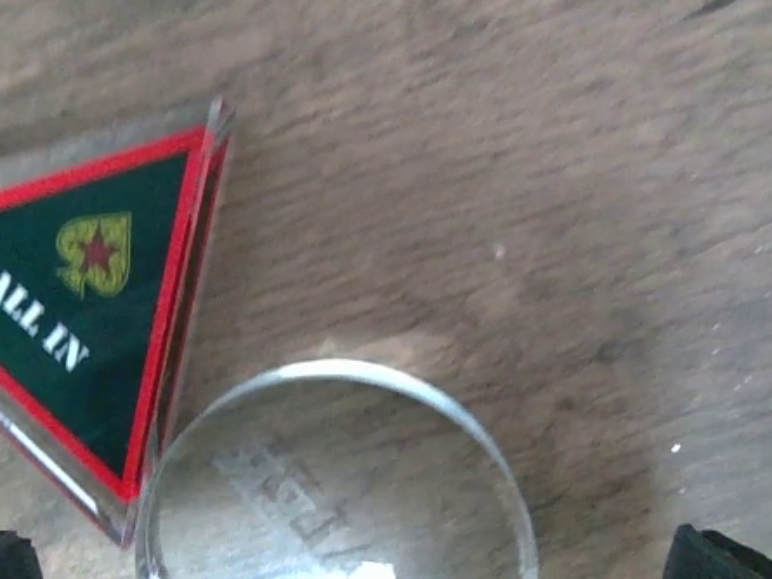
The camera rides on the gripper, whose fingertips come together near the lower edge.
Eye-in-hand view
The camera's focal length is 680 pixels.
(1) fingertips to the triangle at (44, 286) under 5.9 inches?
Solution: yes
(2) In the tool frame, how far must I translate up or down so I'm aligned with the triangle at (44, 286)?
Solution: 1.3 inches up
